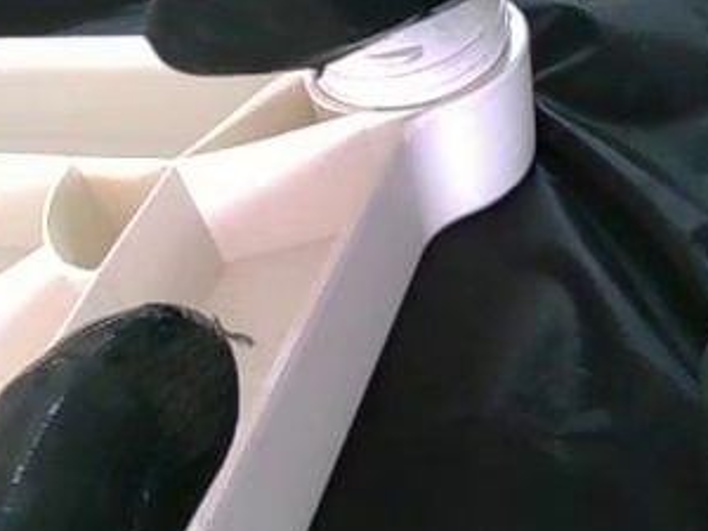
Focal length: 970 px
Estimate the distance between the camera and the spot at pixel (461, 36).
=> roughly 26.0 centimetres
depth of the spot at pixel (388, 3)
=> roughly 18.2 centimetres
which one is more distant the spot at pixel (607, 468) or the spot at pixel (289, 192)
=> the spot at pixel (289, 192)
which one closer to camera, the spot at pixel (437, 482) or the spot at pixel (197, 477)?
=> the spot at pixel (197, 477)
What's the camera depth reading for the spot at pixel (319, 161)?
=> roughly 26.7 centimetres
